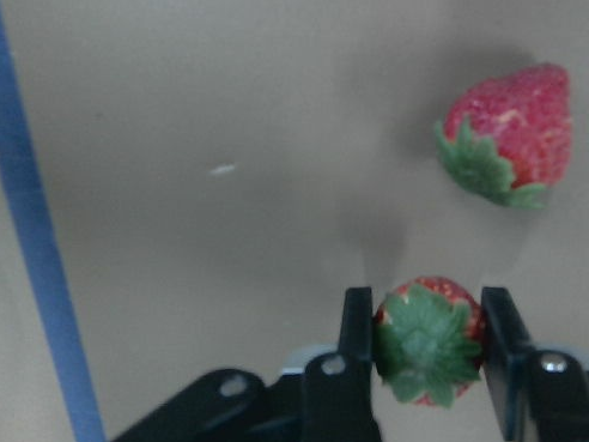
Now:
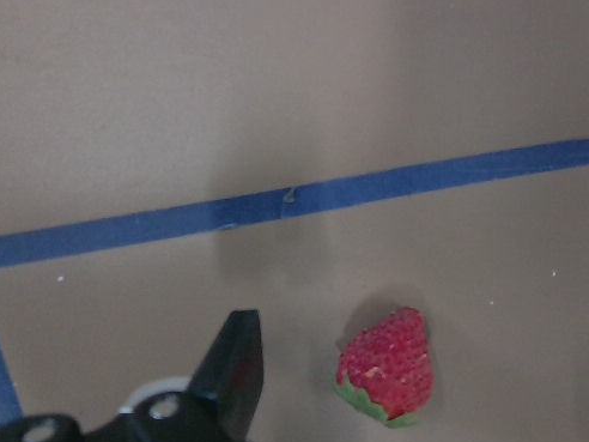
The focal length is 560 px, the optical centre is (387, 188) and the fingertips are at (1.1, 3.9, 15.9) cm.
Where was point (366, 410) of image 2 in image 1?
[483, 170]
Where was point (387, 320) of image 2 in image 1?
[527, 69]
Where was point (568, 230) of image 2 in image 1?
out of view
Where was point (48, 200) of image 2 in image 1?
out of view
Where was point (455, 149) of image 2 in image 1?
out of view
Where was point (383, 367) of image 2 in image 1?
[523, 111]
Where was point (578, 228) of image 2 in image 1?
out of view
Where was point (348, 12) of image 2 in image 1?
out of view
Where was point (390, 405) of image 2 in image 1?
[522, 165]
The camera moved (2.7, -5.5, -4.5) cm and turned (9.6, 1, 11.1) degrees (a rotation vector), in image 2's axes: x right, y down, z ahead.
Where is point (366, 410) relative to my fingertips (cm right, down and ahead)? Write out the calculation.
In image 1: (483, 170)
Lens distortion: small
Corrected for the turn = (483, 170) rotated by (-9.6, -1, -11.1) degrees = (477, 246)
Parallax in y = 246 - 410 = -164 px
Pixels from centre = 246 - 188 = 58 px
Depth = (focal length × move down - pixels from centre × move ahead) / parallax = (560 × (-5.5) - 58 × (-4.5)) / (-164) = (-3080 - (-261)) / (-164) = -2819 / (-164) = 17.2 cm
Right of the camera = (x - centre x) × depth / focal length = (366 - 387) × 17.2 / 560 = -0.6 cm
Down from the camera = (y - centre y) × depth / focal length = (410 - 188) × 17.2 / 560 = 6.8 cm
From the fingertips = (right, down, depth) - fingertips = (-0.6, 6.8, 17.2) - (1.1, 3.9, 15.9) = (-1.7, 2.9, 1.3) cm
Would the fingertips close on that exact spot? no
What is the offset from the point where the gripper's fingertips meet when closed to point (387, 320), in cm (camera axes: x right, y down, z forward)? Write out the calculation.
In image 1: (527, 69)
Lens distortion: small
Corrected for the turn = (527, 69) rotated by (-9.6, -1, -11.1) degrees = (498, 141)
Parallax in y = 141 - 320 = -179 px
Pixels from centre = 141 - 188 = -47 px
Depth = (focal length × move down - pixels from centre × move ahead) / parallax = (560 × (-5.5) - (-47) × (-4.5)) / (-179) = (-3080 - 211.5) / (-179) = -3291.5 / (-179) = 18.4 cm
Right of the camera = (x - centre x) × depth / focal length = (387 - 387) × 18.4 / 560 = 0.0 cm
Down from the camera = (y - centre y) × depth / focal length = (320 - 188) × 18.4 / 560 = 4.3 cm
From the fingertips = (right, down, depth) - fingertips = (0.0, 4.3, 18.4) - (1.1, 3.9, 15.9) = (-1.1, 0.4, 2.5) cm
Would the fingertips close on that exact spot? no
